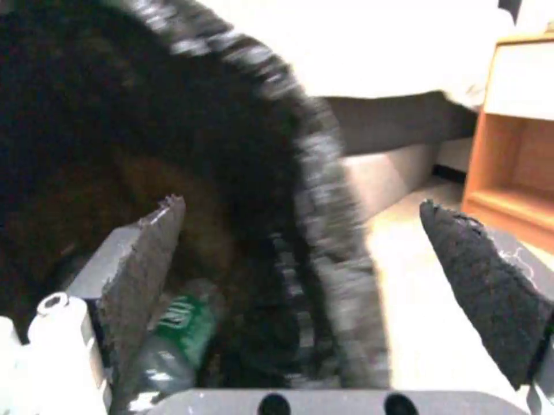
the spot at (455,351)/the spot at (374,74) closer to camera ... the spot at (455,351)
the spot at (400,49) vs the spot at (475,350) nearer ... the spot at (475,350)
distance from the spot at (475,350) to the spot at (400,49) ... 54 cm
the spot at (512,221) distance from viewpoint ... 85 cm
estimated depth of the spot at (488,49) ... 85 cm
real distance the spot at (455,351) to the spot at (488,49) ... 73 cm
